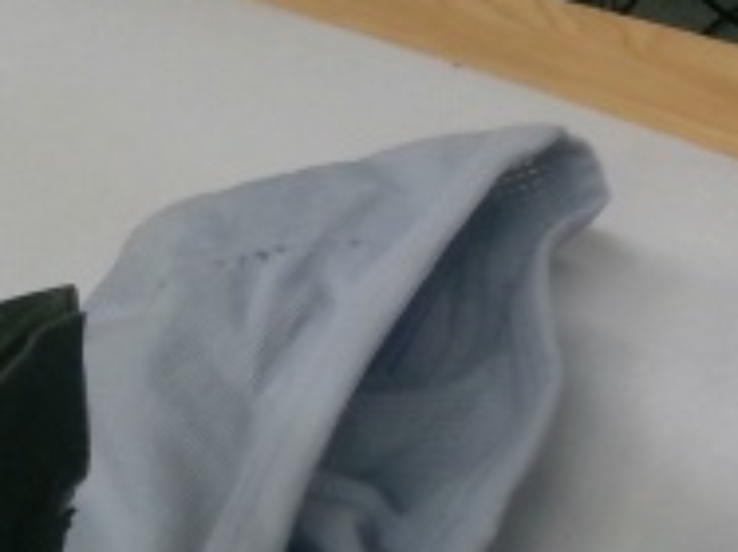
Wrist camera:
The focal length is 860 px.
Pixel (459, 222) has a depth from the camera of 198 millimetres.
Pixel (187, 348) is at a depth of 177 millimetres.
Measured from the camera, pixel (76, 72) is 415 millimetres away.
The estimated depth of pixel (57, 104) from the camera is 395 millimetres.
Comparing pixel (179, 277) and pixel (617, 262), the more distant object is pixel (617, 262).
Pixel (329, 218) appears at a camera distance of 208 millimetres.
